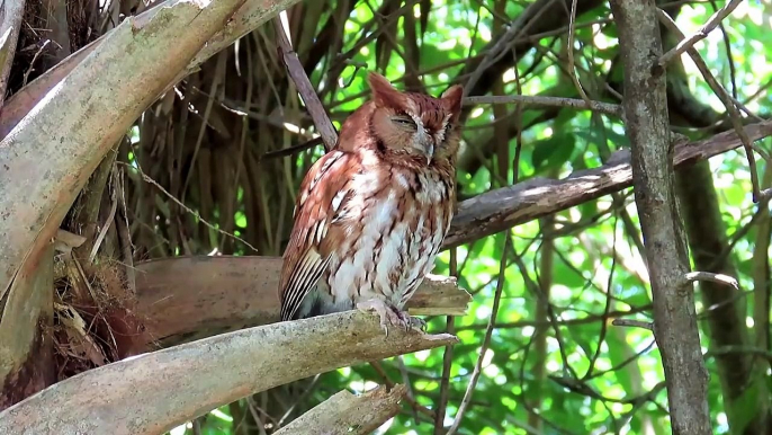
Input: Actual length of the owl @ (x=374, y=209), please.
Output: roughly 217mm
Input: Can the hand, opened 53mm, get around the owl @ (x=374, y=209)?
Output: no
